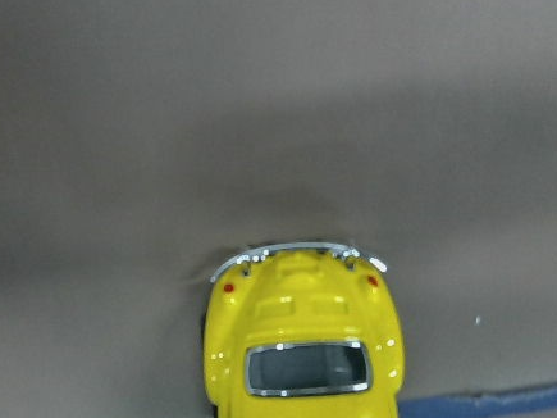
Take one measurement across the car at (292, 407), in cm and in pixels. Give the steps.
Real span ≈ 4.1 cm
Edge pixels: (215, 407), (396, 407)
Span in pixels = 396 - 215 = 181 px
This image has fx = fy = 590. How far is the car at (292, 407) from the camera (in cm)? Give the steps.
Depth = focal length * real span / span in pixels = 590 * 4.1 / 181 = 13.4 cm
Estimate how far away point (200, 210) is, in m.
0.14
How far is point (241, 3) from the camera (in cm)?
12.6
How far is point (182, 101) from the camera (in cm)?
13.2
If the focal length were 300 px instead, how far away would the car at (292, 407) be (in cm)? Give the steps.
Depth = focal length * real span / span in pixels = 300 * 4.1 / 181 = 6.8 cm
